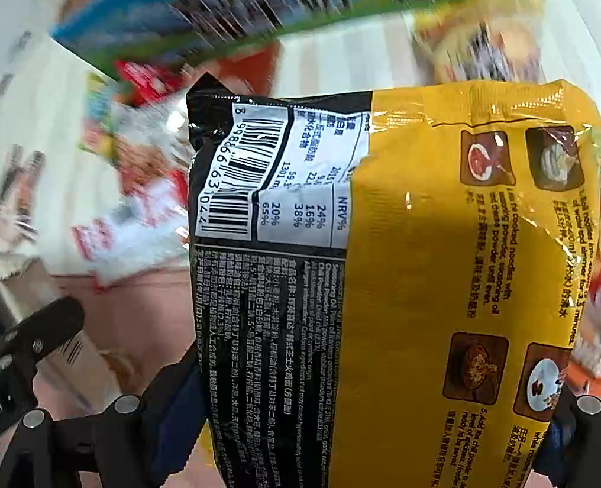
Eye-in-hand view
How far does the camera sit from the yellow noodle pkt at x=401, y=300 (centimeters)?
7.0 centimeters
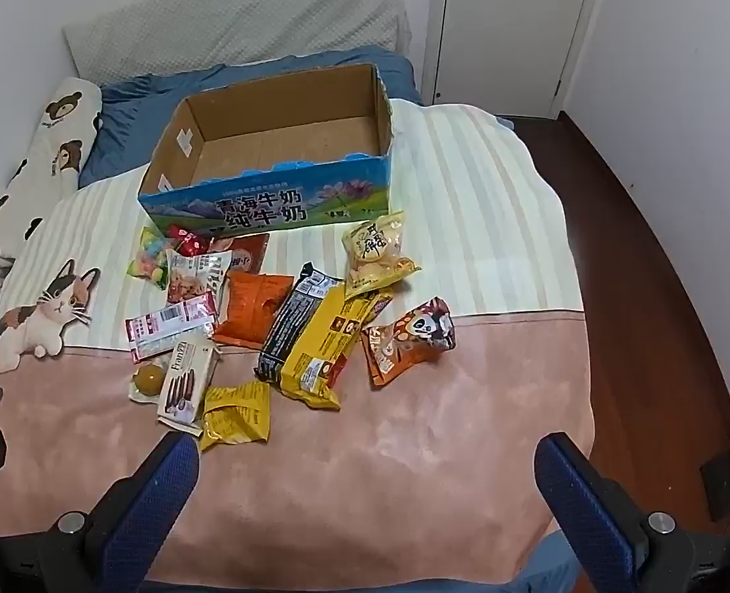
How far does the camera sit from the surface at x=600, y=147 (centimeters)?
176.3 centimeters
